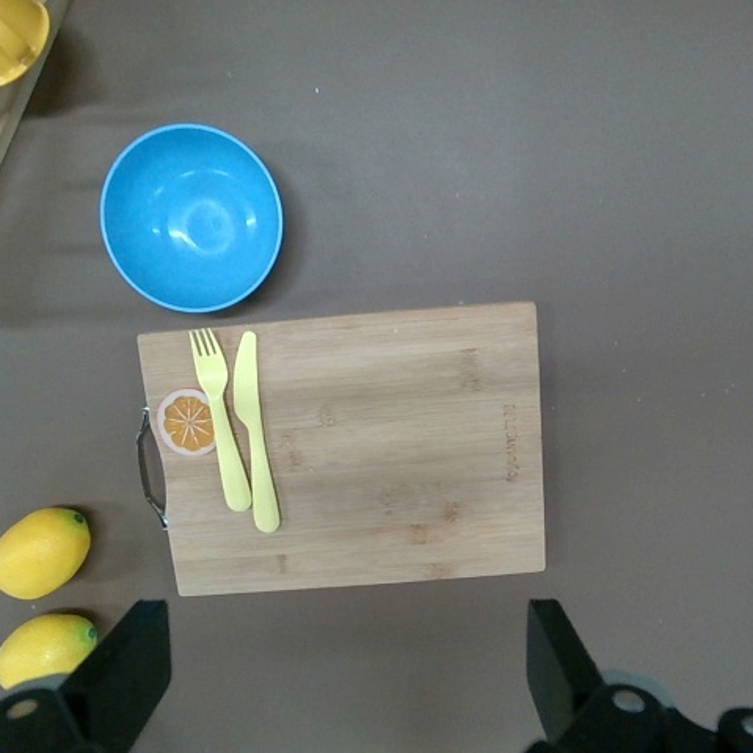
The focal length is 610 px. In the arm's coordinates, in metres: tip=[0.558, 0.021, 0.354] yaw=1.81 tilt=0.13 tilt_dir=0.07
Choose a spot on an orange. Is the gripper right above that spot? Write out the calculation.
Orange: at (185, 416)
Spot straight below the gripper: (383, 369)
Error right in the image ≈ -0.166 m
Error up in the image ≈ -0.036 m
Image right, in the arm's axes = (cos(yaw), sin(yaw)) = (cos(1.81), sin(1.81)) = (-0.237, 0.972)
Image up, in the arm's axes = (-sin(yaw), cos(yaw)) = (-0.972, -0.237)
Move = error right * image right + error up * image up = -0.166 * (-0.237, 0.972) + (-0.036) * (-0.972, -0.237) = (0.074, -0.153) m
Target = tip + move = (0.558, 0.021) + (0.074, -0.153) = (0.632, -0.132) m
Distance to move = sqrt(0.074^2 + (-0.153)^2) = 0.170 m
Lined up (within 0.02 m)? 0.170 >= 0.02, so no
